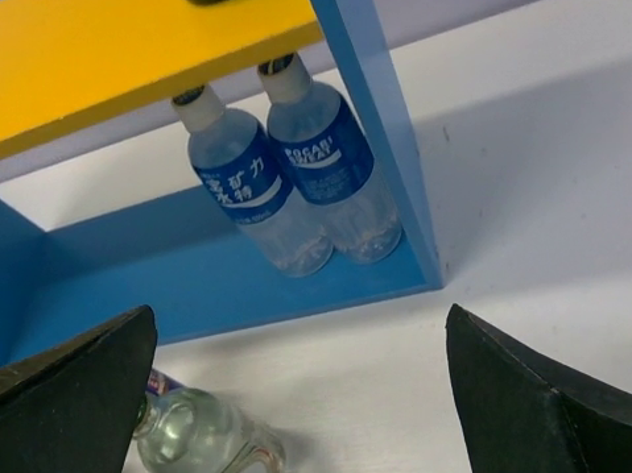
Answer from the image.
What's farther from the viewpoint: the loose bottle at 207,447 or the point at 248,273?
the point at 248,273
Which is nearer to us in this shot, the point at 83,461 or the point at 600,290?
the point at 83,461
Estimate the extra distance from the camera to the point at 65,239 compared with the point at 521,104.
about 6 inches
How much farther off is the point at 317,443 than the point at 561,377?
about 13 inches
